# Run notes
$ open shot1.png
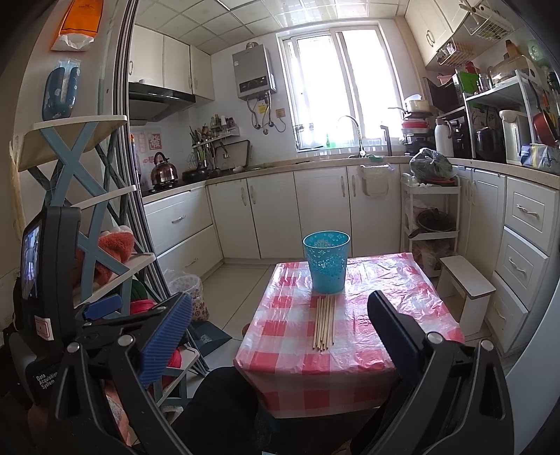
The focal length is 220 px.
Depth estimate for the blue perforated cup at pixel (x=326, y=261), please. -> 567 mm.
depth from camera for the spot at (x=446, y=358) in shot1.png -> 54 mm.
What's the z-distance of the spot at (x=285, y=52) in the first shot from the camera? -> 1628 mm.
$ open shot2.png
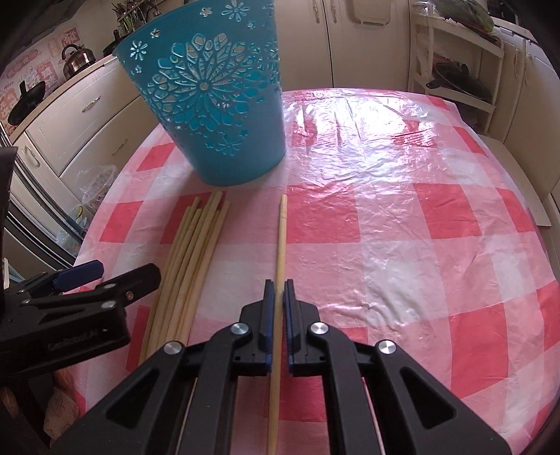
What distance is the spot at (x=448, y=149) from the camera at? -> 172 mm.
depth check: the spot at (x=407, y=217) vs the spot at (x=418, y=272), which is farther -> The spot at (x=407, y=217).
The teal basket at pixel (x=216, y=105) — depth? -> 120 mm.
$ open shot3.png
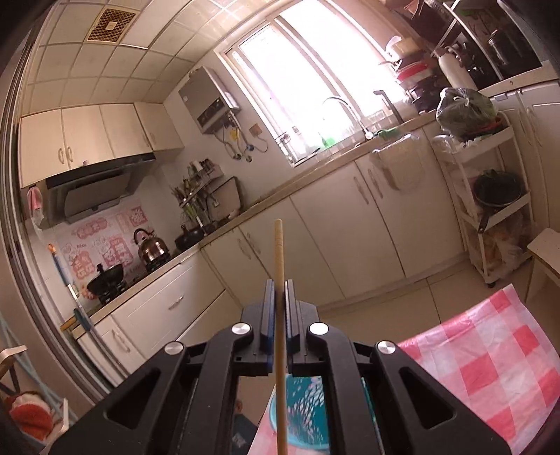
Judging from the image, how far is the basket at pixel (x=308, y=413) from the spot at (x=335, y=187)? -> 915 mm.
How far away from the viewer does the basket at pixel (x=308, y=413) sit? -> 208 mm.
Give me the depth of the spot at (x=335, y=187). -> 970 mm.
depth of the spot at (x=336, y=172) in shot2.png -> 179 mm.
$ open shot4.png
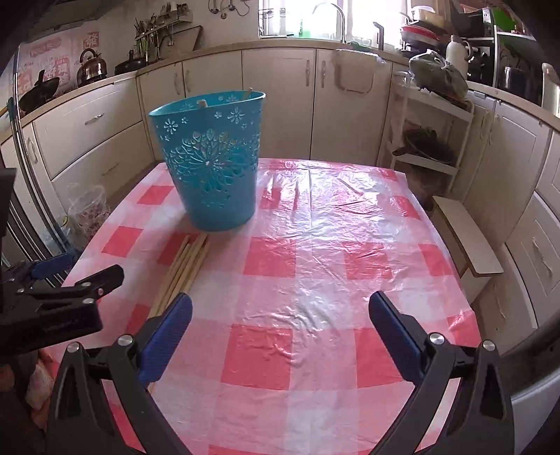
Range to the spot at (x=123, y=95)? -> 847 mm.
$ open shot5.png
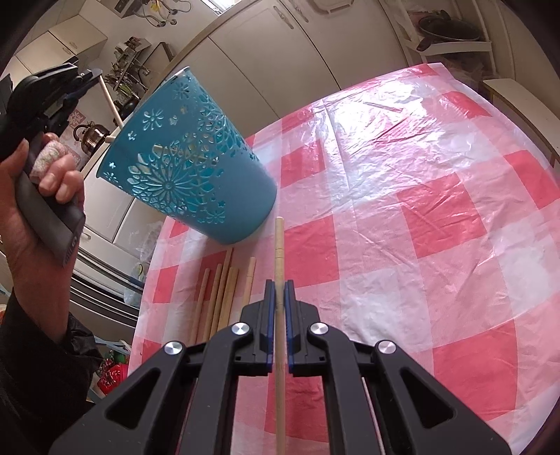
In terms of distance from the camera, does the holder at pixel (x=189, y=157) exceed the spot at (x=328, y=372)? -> Yes.
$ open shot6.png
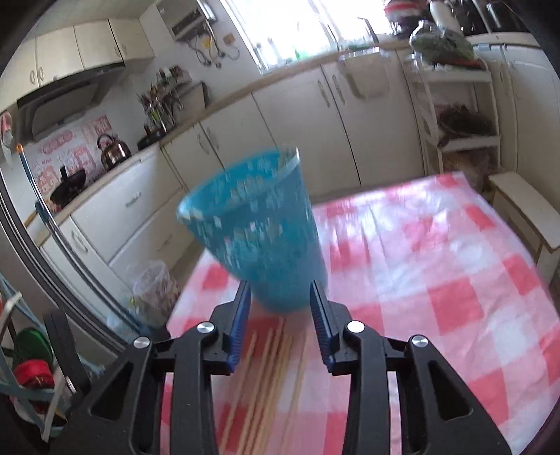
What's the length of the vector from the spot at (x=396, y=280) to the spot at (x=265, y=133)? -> 1028 mm.
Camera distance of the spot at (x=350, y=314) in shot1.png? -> 505 mm.
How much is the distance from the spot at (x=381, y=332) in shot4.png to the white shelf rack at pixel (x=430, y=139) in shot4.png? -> 1081 mm.
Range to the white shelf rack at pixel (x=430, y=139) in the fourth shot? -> 771 mm.
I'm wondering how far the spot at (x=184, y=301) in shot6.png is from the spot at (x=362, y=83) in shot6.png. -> 932 mm.
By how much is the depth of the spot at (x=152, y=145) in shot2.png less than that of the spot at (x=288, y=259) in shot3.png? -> 929 mm.
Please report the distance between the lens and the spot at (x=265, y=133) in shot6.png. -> 1038 mm.
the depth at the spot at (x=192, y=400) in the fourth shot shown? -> 122 mm.
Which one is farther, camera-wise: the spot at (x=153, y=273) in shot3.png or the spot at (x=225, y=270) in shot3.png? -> The spot at (x=225, y=270) in shot3.png.
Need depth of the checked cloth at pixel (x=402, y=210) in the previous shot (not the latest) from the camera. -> 137 mm.
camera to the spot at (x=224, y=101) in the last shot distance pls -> 961 mm.
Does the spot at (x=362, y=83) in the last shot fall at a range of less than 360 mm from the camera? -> No.
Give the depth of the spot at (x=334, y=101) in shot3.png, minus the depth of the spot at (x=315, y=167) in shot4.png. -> 884 mm.
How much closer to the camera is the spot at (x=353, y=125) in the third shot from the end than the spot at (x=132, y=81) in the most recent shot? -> 296 mm.
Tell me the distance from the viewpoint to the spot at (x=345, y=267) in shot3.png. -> 1100 mm.
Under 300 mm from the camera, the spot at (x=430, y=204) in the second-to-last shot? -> Yes.
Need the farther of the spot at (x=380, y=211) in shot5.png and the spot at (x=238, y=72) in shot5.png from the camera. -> The spot at (x=238, y=72) in shot5.png.
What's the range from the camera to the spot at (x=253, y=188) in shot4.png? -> 265 mm.
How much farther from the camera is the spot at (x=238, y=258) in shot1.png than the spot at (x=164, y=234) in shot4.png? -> 1604 mm.
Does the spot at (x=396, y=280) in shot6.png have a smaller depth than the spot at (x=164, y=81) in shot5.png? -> Yes.
